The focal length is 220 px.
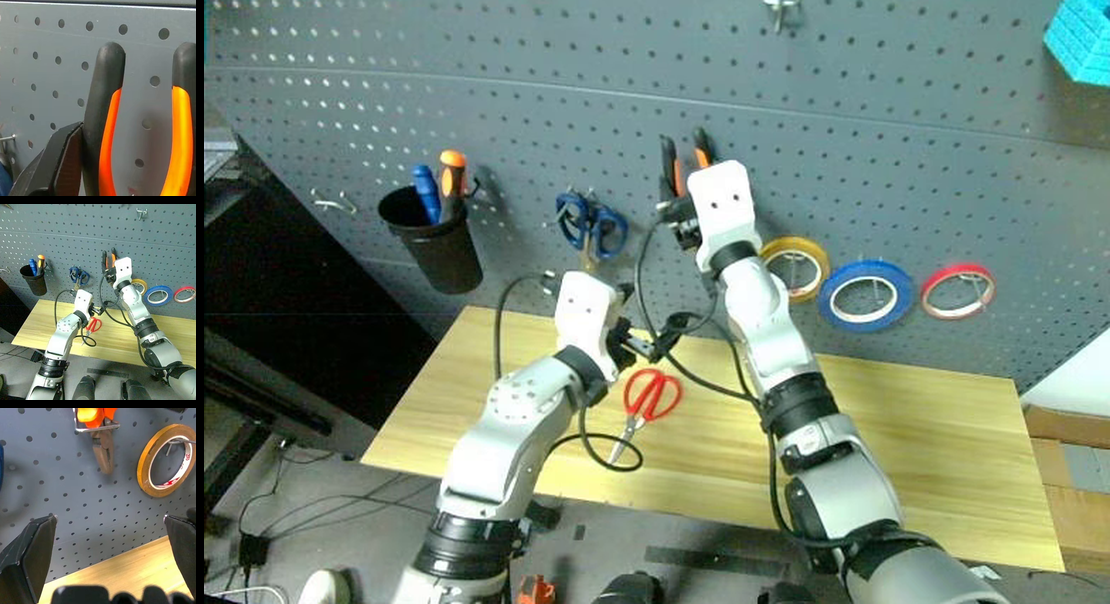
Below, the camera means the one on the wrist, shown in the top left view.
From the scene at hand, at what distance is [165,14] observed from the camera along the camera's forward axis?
0.367ft

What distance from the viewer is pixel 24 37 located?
179mm

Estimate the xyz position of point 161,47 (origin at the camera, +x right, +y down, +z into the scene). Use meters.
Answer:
(0.034, -0.027, 0.115)

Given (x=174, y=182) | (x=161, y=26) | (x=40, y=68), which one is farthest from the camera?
(x=40, y=68)

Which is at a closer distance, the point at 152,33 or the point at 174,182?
the point at 174,182

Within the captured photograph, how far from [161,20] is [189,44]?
1.26 inches

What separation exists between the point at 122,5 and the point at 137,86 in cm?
4.8

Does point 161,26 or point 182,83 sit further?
point 161,26

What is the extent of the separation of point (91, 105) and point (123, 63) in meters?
0.022

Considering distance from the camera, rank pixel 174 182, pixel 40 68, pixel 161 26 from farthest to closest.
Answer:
pixel 40 68, pixel 161 26, pixel 174 182

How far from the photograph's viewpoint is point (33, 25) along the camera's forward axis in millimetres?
172

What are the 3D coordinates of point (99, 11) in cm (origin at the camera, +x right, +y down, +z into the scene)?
(0.1, -5.2, 13.6)

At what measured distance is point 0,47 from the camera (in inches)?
7.90

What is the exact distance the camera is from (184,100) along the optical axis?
0.279 feet

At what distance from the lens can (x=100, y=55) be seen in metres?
0.094

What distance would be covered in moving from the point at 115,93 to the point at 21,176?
45 millimetres

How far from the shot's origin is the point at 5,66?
19.8 centimetres

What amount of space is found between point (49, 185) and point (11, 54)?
0.506ft

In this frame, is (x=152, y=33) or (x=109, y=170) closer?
(x=109, y=170)

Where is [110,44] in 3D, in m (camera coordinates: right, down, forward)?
(0.006, -0.023, 0.095)

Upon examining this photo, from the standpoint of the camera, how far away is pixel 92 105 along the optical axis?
8.9cm

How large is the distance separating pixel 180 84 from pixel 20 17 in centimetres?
14.5

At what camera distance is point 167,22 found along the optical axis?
0.112 meters
